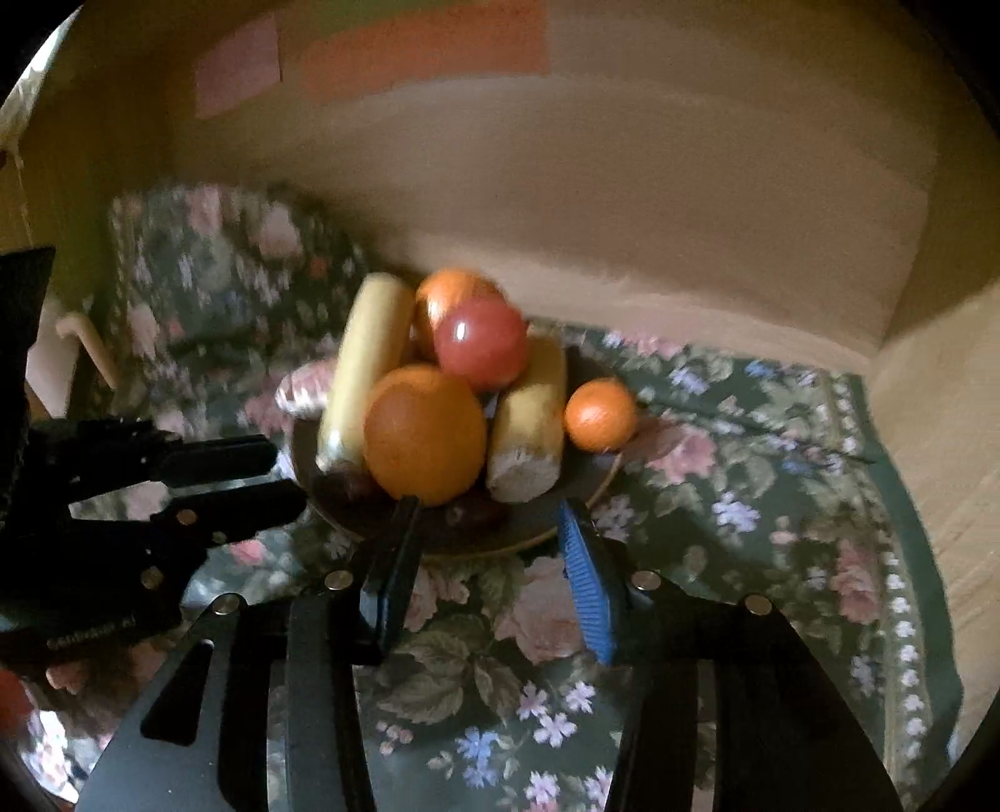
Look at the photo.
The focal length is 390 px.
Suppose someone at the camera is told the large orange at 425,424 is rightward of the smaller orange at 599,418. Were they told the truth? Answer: no
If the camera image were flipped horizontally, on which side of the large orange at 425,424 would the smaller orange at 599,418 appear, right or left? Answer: left
